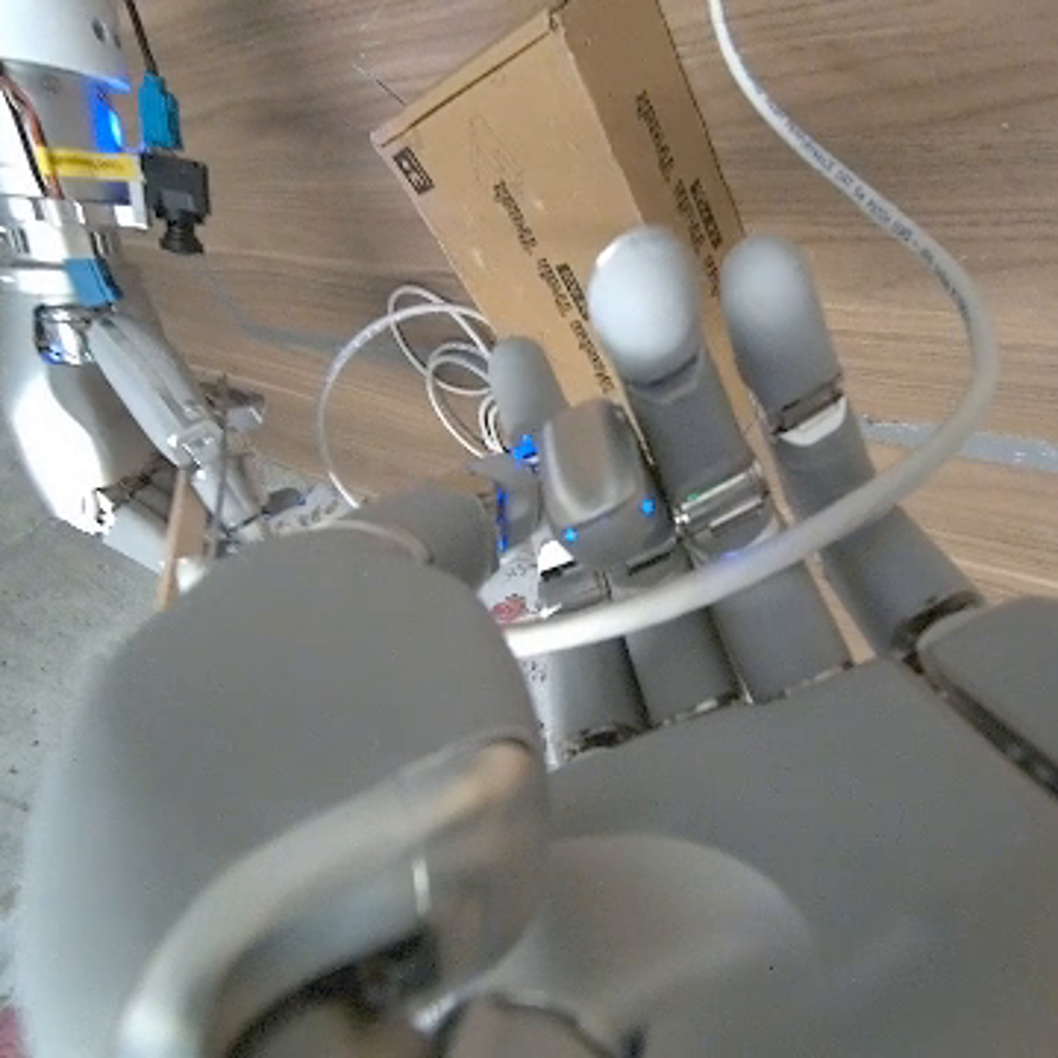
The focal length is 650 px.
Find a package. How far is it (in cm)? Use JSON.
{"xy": [551, 151], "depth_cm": 29.5}
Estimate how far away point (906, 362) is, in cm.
35.6
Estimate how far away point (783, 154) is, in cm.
31.1
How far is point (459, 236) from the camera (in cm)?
36.2
